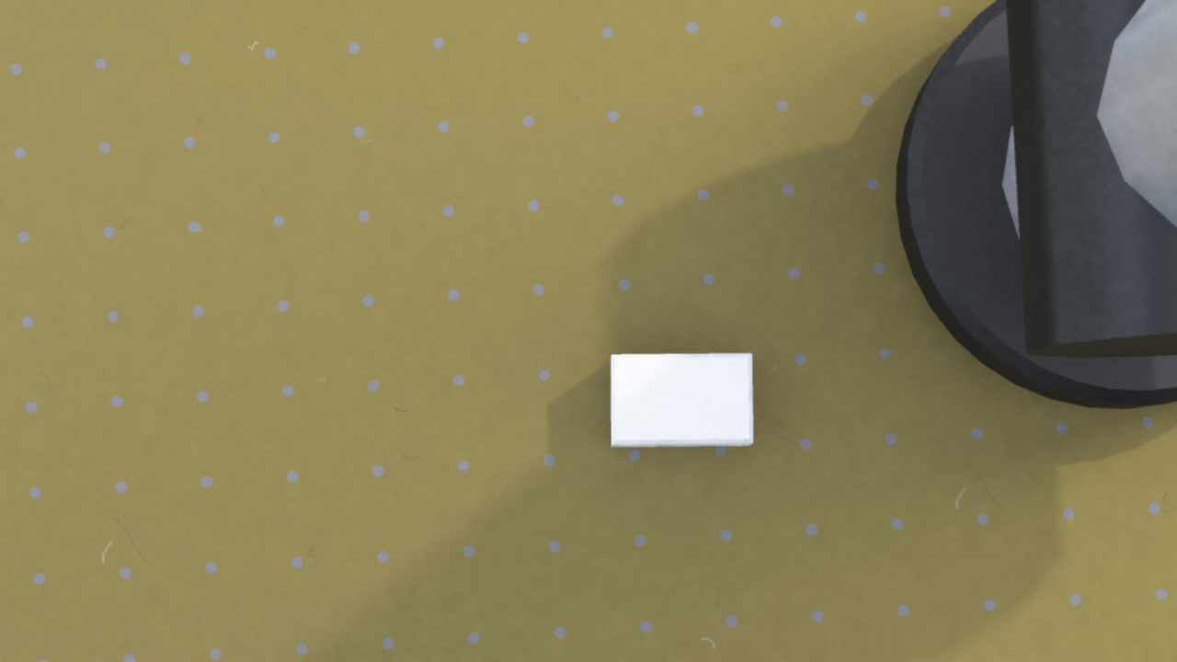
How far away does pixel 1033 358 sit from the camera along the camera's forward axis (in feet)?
2.357

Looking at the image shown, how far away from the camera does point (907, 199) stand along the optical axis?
2.390 ft

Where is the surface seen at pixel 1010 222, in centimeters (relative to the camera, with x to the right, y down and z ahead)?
(12.3, -3.1, 72.1)

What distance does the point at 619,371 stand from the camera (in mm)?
726

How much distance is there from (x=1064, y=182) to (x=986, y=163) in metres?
0.115

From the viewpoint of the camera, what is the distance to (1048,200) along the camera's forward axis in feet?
2.013

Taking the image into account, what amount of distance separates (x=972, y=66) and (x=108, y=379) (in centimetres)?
27.5

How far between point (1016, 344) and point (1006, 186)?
1.80 inches

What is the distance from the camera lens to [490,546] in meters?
0.749

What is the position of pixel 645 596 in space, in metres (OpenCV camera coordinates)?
(0.017, 0.080, 0.748)

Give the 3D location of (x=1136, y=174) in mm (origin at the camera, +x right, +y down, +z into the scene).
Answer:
(129, -37, 584)

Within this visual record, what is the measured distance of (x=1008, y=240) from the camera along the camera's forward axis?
2.366ft

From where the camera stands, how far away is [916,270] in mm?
742

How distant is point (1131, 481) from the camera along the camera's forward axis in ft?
2.463

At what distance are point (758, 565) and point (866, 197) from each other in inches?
4.61

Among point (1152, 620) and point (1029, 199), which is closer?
point (1029, 199)

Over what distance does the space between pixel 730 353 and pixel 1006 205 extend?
0.091m

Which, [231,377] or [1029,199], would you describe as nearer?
[1029,199]

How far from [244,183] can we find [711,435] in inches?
6.43

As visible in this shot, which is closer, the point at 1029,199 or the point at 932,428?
the point at 1029,199

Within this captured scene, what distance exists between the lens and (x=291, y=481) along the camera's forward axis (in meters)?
0.751
